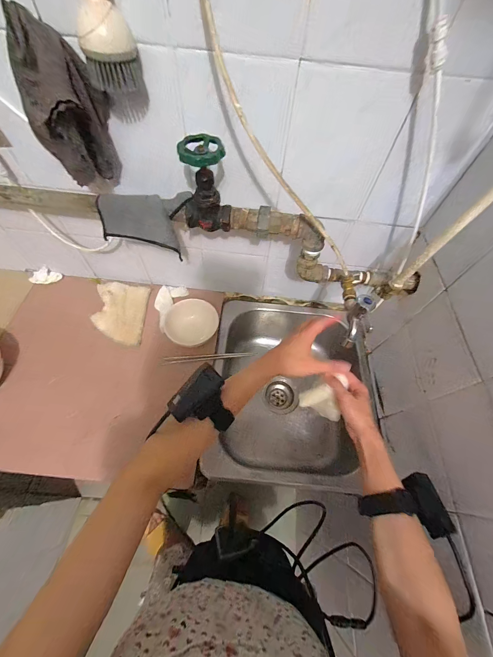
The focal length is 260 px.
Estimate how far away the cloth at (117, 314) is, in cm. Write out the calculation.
Endpoints: (134, 285), (123, 345)
True size: about 15.6 cm
Apparent size = sqrt((134 - 123)^2 + (345 - 285)^2) = 61 px
Depth = focal length * true size / apparent size = 260 * 15.6 / 61 = 66.5 cm
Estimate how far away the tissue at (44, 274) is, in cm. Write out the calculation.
Endpoints: (29, 276), (62, 278)
True size: about 8.8 cm
Apparent size = sqrt((62 - 29)^2 + (278 - 276)^2) = 33 px
Depth = focal length * true size / apparent size = 260 * 8.8 / 33 = 69.3 cm
